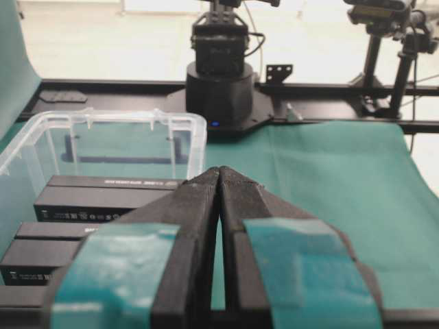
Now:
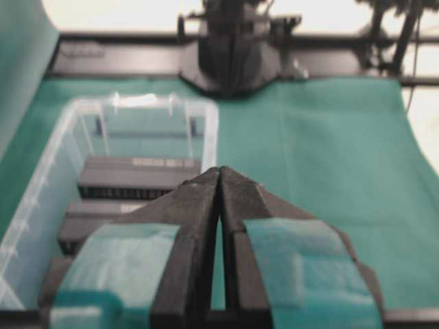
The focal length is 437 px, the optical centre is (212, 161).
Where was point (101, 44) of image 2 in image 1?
[84, 93]
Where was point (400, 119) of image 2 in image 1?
[404, 161]
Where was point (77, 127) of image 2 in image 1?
[42, 142]
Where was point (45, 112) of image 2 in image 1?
hidden
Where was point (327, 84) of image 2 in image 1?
[323, 127]
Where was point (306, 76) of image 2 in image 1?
[300, 118]
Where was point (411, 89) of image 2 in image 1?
[412, 136]
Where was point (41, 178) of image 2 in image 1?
out of view
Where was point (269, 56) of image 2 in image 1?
[261, 100]
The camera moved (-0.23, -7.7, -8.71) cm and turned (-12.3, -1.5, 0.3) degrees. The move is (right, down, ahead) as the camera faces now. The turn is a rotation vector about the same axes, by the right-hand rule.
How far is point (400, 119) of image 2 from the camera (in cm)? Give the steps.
Same point in image 1: (404, 161)
Lens distortion: small
Corrected for the turn = (404, 161) rotated by (12.3, 1.5, -0.3) degrees = (422, 64)
Parallax in y = 64 - 119 = -55 px
Pixels from centre = 64 - 161 = -97 px
Depth = (focal length * move down - pixels from centre * move ahead) / parallax = (437 * (-7.7) - (-97) * (-8.71)) / (-55) = (-3364.9 - 844.87) / (-55) = -4209.77 / (-55) = 76.5 cm
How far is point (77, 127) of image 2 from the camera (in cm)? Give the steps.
Same point in image 1: (42, 142)
Lens distortion: small
Corrected for the turn = (42, 142) rotated by (12.3, 1.5, -0.3) degrees = (49, 47)
Parallax in y = 47 - 127 = -80 px
Pixels from centre = 47 - 161 = -114 px
Depth = (focal length * move down - pixels from centre * move ahead) / parallax = (437 * (-7.7) - (-114) * (-8.71)) / (-80) = (-3364.9 - 992.94) / (-80) = -4357.84 / (-80) = 54.5 cm
